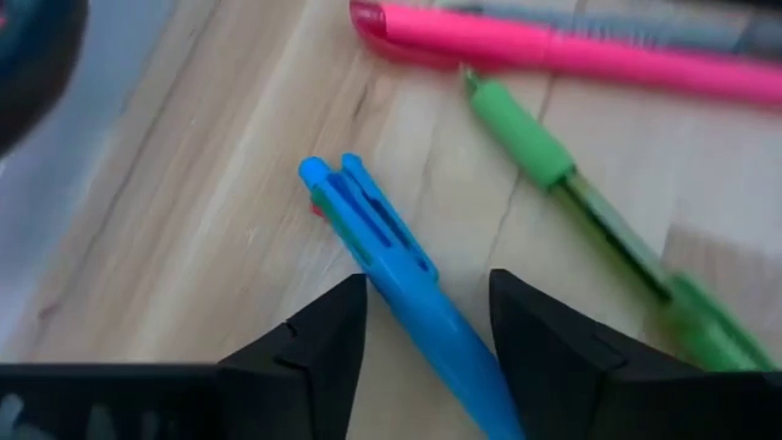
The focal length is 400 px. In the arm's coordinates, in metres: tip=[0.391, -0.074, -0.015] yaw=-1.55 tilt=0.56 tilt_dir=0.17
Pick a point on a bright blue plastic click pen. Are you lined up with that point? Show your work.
Bright blue plastic click pen: at (403, 275)
Going straight down, the gripper lands at: (430, 293)
Offset right in the image ≈ -0.006 m
Offset up in the image ≈ 0.003 m
Image right, in the arm's axes = (cos(yaw), sin(yaw)) = (cos(-1.55), sin(-1.55)) = (0.021, -1.000)
Image up, in the arm's axes = (-sin(yaw), cos(yaw)) = (1.000, 0.021)
Move = offset right × image right + offset up × image up = -0.006 × (0.021, -1.000) + 0.003 × (1.000, 0.021) = (0.003, 0.006) m
Target = tip + move = (0.391, -0.074) + (0.003, 0.006) = (0.394, -0.068) m
Length of the move = √(0.003² + 0.006²) = 0.007 m
Lined up (within 0.02 m)? 0.007 < 0.02, so yes
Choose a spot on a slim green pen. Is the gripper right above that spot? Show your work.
Slim green pen: at (574, 201)
Going straight down, the gripper lands at: (430, 293)
Offset right in the image ≈ 0.036 m
Offset up in the image ≈ 0.022 m
Image right, in the arm's axes = (cos(yaw), sin(yaw)) = (cos(-1.55), sin(-1.55)) = (0.021, -1.000)
Image up, in the arm's axes = (-sin(yaw), cos(yaw)) = (1.000, 0.021)
Move = offset right × image right + offset up × image up = 0.036 × (0.021, -1.000) + 0.022 × (1.000, 0.021) = (0.023, -0.036) m
Target = tip + move = (0.391, -0.074) + (0.023, -0.036) = (0.414, -0.110) m
Length of the move = √(0.023² + (-0.036)²) = 0.043 m
Lined up (within 0.02 m)? 0.043 ≥ 0.02, so no
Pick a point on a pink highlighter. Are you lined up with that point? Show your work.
Pink highlighter: at (562, 55)
Going straight down, the gripper lands at: (430, 293)
Offset right in the image ≈ 0.036 m
Offset up in the image ≈ 0.061 m
Image right, in the arm's axes = (cos(yaw), sin(yaw)) = (cos(-1.55), sin(-1.55)) = (0.021, -1.000)
Image up, in the arm's axes = (-sin(yaw), cos(yaw)) = (1.000, 0.021)
Move = offset right × image right + offset up × image up = 0.036 × (0.021, -1.000) + 0.061 × (1.000, 0.021) = (0.062, -0.035) m
Target = tip + move = (0.391, -0.074) + (0.062, -0.035) = (0.453, -0.109) m
Length of the move = √(0.062² + (-0.035)²) = 0.071 m
Lined up (within 0.02 m)? 0.071 ≥ 0.02, so no
